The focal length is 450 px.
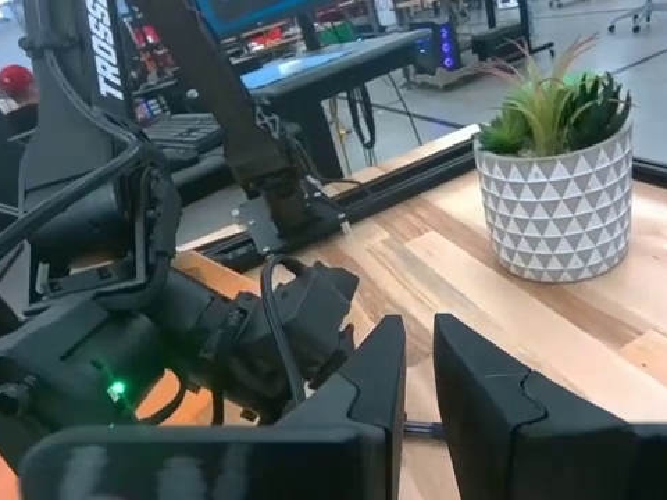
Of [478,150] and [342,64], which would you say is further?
[342,64]

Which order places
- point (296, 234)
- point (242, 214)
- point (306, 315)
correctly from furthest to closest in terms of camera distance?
point (242, 214) > point (296, 234) > point (306, 315)

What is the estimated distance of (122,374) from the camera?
0.717 feet

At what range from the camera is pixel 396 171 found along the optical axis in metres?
0.69

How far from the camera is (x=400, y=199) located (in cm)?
64.8

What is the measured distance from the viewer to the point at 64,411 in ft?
0.65

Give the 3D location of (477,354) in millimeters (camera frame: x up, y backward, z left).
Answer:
(-19, -79, -26)

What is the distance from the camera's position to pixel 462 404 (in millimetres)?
81

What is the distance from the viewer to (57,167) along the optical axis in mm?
253

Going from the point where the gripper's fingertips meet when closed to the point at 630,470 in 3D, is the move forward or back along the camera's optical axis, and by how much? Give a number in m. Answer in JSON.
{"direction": "back", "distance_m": 0.072}

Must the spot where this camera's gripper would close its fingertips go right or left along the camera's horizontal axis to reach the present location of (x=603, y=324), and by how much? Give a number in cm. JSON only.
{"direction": "right", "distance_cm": 19.5}

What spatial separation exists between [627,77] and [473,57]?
1644 mm

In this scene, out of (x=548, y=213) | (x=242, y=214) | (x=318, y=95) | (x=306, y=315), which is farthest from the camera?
(x=318, y=95)

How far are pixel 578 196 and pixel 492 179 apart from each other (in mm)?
72

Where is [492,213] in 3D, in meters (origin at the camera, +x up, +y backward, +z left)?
(0.034, -0.409, -0.149)

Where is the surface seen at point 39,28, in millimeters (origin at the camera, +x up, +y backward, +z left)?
(121, -261, 160)

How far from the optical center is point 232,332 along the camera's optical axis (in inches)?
10.79

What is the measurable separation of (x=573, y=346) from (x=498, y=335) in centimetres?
5.9

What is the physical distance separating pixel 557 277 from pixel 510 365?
0.36m

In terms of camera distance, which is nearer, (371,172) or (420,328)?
(420,328)

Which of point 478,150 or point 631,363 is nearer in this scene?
point 631,363

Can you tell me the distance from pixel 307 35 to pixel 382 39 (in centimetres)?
40.6

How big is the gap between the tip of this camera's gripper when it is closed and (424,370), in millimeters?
275

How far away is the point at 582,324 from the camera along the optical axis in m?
0.35

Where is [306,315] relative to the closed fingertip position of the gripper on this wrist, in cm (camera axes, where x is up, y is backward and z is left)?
(-1.8, -14.7, 3.5)

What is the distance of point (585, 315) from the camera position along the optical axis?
1.163 feet

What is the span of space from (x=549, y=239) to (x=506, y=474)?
1.164 feet
